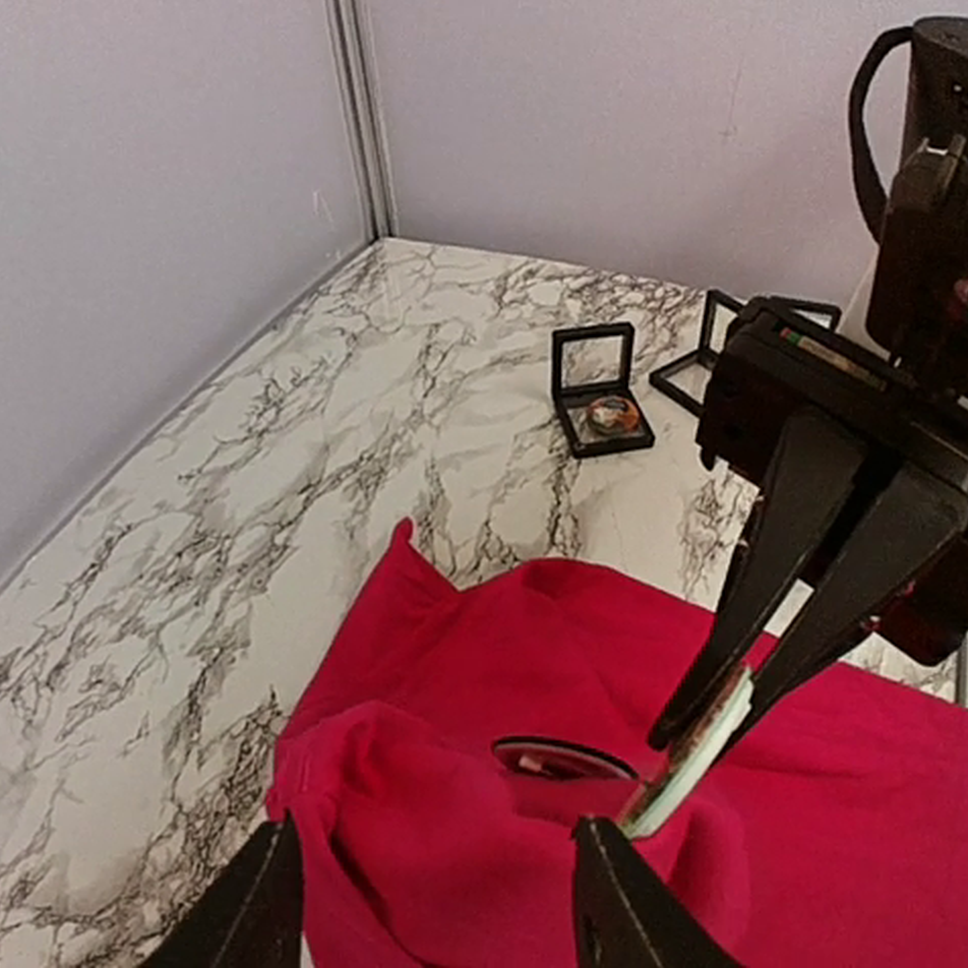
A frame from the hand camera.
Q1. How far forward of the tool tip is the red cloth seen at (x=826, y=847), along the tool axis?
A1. ~131 mm.

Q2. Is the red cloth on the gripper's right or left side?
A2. Right.

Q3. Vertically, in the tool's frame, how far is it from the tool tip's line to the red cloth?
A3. 215 mm down.

